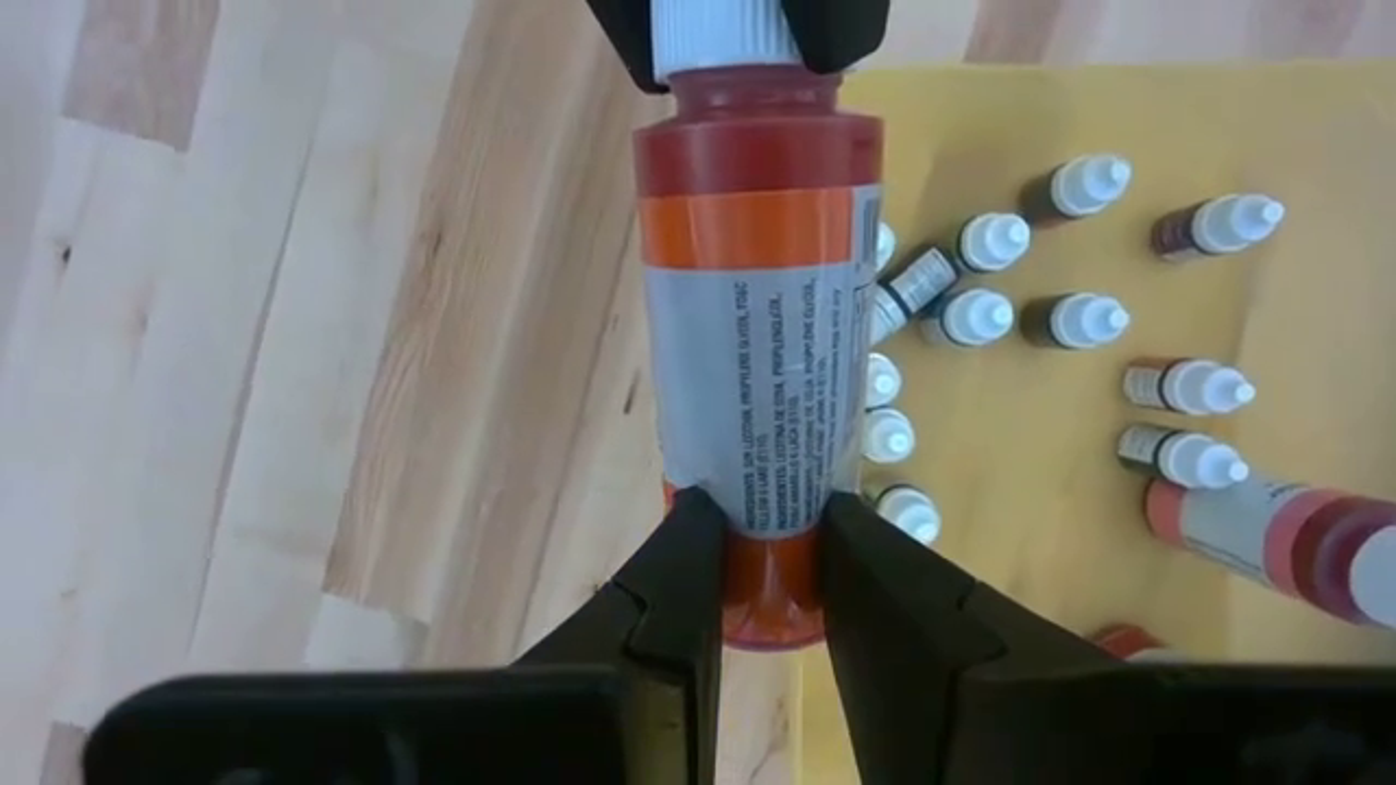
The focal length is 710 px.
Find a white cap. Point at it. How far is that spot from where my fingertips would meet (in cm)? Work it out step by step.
Where the fingertips would meet: pixel (769, 518), depth ≈ 10.9 cm
White cap: pixel (888, 437), depth ≈ 22.1 cm
Forward = object depth − fingertip depth = 22.1 − 10.9 = 11.2 cm
Right of the fingertips ≈ 4.8 cm
Down from the fingertips ≈ -0.6 cm
Total distance = √(forward² + right² + down²) = √(11.2² + 4.8² + (-0.6)²) = 12.2 cm
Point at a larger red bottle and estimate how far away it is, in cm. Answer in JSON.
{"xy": [757, 166], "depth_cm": 8.6}
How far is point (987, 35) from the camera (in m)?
0.254
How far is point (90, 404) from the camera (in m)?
0.263
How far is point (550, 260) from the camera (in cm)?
25.9
